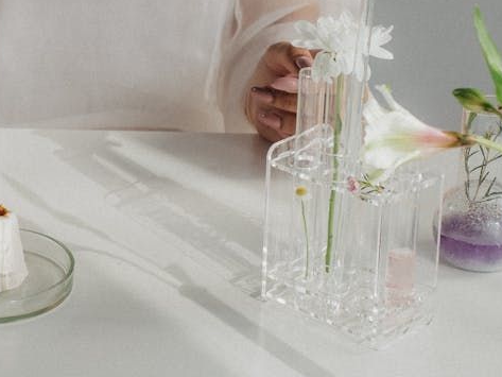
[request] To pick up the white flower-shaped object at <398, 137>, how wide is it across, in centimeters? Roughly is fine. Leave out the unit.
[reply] 5
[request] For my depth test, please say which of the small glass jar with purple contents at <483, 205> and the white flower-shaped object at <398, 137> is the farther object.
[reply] small glass jar with purple contents
